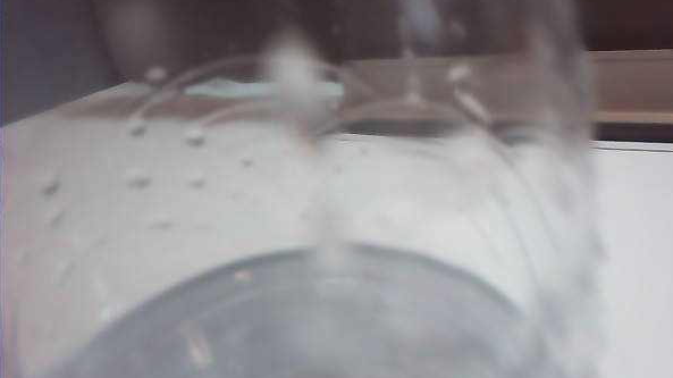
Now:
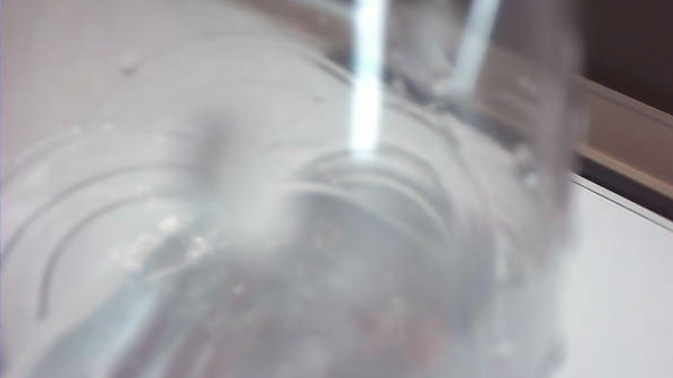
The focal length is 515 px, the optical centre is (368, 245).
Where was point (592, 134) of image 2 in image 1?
[589, 98]
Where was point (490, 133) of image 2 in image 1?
[489, 136]
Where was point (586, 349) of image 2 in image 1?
[645, 292]
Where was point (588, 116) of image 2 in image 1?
[577, 84]
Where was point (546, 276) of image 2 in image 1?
[582, 240]
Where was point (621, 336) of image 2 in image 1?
out of view
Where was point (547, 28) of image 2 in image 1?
[504, 25]
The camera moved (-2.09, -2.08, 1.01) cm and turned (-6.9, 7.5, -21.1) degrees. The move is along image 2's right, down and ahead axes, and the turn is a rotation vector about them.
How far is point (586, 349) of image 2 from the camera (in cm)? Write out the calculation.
Match in image 1: (645, 292)
Lens distortion: small
Without the rotation = (645, 292) rotated by (6.9, -7.5, 21.1) degrees = (540, 308)
Disparity in x = 540 - 586 = -46 px
Pixels from centre = 540 - 368 = 172 px
Depth = (focal length · move right - pixels from centre · move ahead) / disparity = (515 · (-2.09) - 172 · 1.01) / (-46) = (-1076.35 - 173.72) / (-46) = -1250.07 / (-46) = 27.2 cm
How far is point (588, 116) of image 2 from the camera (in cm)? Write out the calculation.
Match in image 1: (577, 84)
Lens distortion: small
Without the rotation = (577, 84) rotated by (6.9, -7.5, 21.1) degrees = (563, 99)
Disparity in x = 563 - 588 = -25 px
Pixels from centre = 563 - 368 = 195 px
Depth = (focal length · move right - pixels from centre · move ahead) / disparity = (515 · (-2.09) - 195 · 1.01) / (-25) = (-1076.35 - 196.95) / (-25) = -1273.3 / (-25) = 50.9 cm
